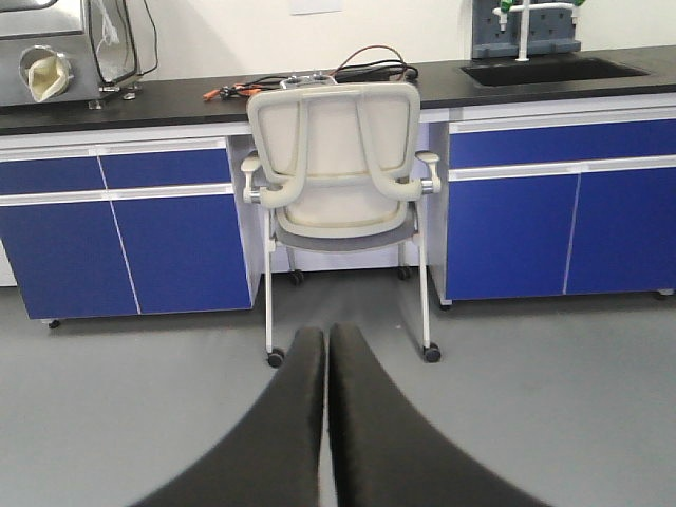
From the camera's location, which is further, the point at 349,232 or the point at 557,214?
the point at 557,214

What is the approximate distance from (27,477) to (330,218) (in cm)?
99.8

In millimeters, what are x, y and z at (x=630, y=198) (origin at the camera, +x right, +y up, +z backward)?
(921, 96, -1585)

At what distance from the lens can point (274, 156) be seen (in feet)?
4.45

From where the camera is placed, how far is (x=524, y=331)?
1737mm

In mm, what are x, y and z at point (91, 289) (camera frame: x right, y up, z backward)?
(-782, -201, -1739)

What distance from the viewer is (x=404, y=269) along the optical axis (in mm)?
2096

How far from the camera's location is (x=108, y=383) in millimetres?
1566

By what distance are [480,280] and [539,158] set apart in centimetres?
45.7

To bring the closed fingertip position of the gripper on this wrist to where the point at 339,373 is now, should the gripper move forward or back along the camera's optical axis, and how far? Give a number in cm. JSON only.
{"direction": "back", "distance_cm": 2.6}

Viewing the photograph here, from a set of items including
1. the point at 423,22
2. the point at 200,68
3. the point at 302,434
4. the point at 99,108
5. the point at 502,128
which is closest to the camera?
the point at 302,434

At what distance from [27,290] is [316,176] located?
1.09 metres

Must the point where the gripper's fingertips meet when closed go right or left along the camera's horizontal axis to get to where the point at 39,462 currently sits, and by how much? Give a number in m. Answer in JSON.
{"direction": "left", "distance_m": 0.729}

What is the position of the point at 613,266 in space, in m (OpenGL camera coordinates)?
(0.927, -0.120, -1.689)

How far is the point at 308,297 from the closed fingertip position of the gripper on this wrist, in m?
1.95

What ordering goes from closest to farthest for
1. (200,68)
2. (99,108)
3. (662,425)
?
1. (662,425)
2. (99,108)
3. (200,68)

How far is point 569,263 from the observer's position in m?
1.69

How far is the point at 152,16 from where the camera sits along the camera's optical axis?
197.6 centimetres

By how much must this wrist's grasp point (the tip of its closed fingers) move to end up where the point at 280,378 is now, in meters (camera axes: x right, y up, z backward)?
(-0.009, 0.003, 0.027)

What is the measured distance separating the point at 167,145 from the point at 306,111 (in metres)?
0.53

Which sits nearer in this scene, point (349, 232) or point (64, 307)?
point (349, 232)

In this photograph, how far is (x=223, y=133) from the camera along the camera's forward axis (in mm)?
1540

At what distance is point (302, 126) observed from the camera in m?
1.28

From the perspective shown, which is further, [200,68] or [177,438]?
[200,68]

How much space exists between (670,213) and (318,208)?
1.09 m

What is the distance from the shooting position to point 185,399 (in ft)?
5.16
